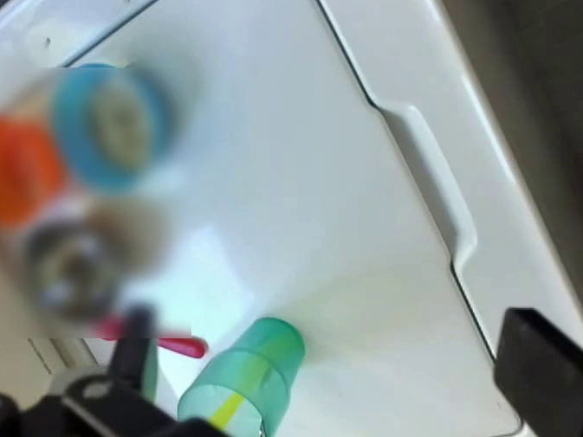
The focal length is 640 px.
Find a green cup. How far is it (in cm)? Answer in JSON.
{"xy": [236, 396], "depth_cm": 51.7}
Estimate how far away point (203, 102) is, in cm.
59.3
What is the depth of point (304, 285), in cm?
61.3
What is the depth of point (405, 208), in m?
0.55
